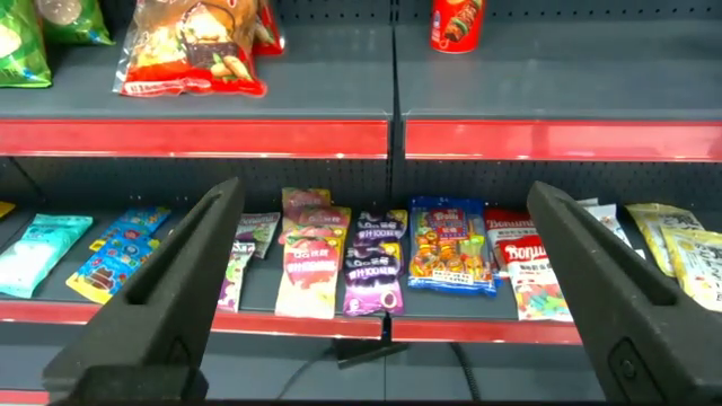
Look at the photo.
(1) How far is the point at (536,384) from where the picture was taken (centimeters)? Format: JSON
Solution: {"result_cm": 89.5}
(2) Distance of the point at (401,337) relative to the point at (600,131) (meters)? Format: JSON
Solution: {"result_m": 0.445}
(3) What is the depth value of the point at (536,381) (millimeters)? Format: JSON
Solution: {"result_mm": 898}
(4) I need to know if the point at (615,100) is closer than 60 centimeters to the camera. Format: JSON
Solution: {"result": true}
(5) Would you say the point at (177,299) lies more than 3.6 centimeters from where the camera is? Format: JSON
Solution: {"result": true}
